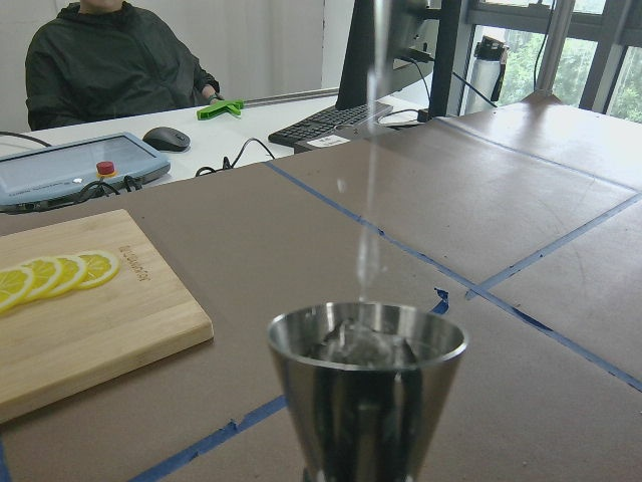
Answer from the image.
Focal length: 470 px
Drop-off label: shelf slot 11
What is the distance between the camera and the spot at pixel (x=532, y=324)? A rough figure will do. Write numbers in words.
Forty-two centimetres.
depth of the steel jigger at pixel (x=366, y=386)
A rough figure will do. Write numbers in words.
Thirteen centimetres.
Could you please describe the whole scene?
A shiny metal cup stands in the foreground with a stream of clear liquid falling into it, on a brown-covered surface marked with blue tape. To the left is a wooden board with yellow citrus slices. Behind it, a person in a dark jacket sits at a white desk with a mouse, a keyboard and a monitor, and there are windows on the right.
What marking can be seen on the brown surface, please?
Lines of blue tape
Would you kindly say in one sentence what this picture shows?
The picture shows clear liquid pouring into a metal cup on a work surface, with sliced citrus on a wooden board nearby and a person seated in the background.
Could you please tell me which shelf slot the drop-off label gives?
The drop-off label gives shelf slot 11.
